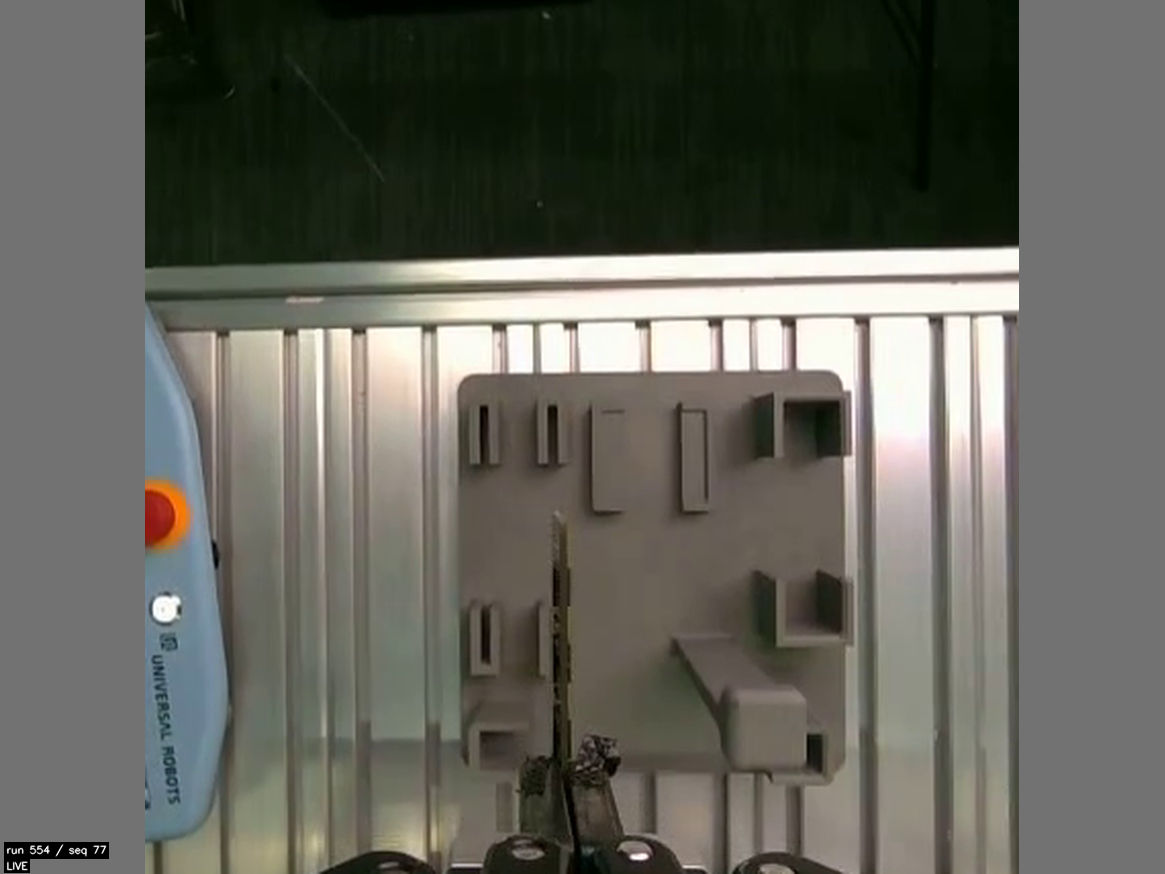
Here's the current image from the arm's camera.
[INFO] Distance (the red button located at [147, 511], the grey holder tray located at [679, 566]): 28 centimeters
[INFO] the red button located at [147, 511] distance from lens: 41 centimeters
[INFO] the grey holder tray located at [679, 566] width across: 20 centimeters
